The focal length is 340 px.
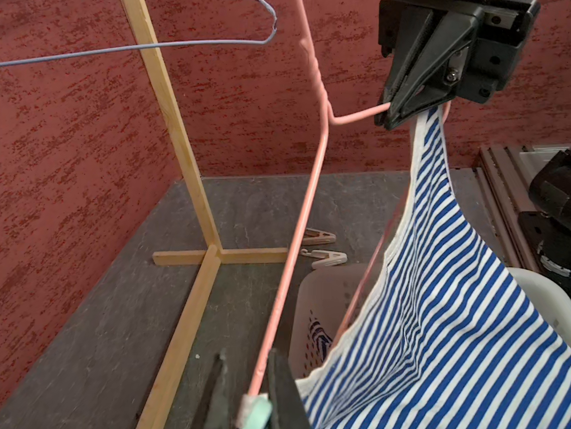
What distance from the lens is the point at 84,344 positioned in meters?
0.544

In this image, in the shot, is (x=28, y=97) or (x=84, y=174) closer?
(x=28, y=97)

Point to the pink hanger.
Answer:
[318,172]

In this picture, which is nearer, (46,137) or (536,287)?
(536,287)

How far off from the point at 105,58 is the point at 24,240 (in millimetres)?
380

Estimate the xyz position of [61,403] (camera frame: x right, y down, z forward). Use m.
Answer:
(-0.322, 0.251, 0.473)

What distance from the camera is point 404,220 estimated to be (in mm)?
241

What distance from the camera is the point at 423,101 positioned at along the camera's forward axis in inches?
10.17

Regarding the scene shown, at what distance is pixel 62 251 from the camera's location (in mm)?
581

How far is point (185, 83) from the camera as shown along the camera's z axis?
0.824 m

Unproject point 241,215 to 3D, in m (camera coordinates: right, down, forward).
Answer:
(-0.100, -0.001, 0.741)

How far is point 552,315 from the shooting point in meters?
0.375

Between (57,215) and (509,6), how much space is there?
0.663 m

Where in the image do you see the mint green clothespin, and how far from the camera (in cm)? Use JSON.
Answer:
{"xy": [252, 426], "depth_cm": 7.7}

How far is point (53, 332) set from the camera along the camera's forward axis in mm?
577

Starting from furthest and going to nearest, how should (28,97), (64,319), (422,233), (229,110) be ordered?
(229,110) > (64,319) > (28,97) > (422,233)

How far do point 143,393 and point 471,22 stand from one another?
0.530m

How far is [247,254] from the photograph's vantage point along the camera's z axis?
24.21 inches

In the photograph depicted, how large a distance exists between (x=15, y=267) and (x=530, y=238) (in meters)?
0.800
